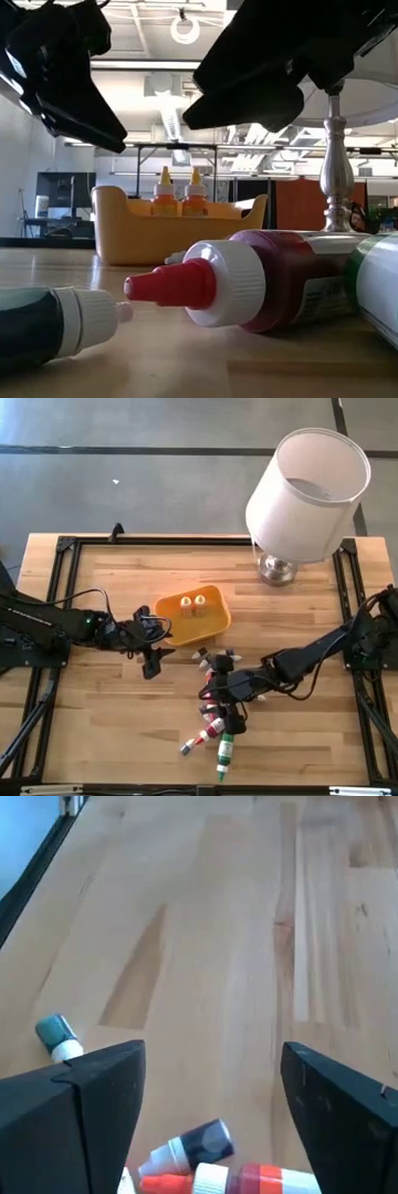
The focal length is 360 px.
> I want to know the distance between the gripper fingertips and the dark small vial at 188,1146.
3.5in
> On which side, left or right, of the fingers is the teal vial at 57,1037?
left
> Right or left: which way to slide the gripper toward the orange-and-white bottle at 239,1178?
right
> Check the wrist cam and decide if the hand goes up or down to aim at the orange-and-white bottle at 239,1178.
down
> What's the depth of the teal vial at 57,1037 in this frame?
8.6in
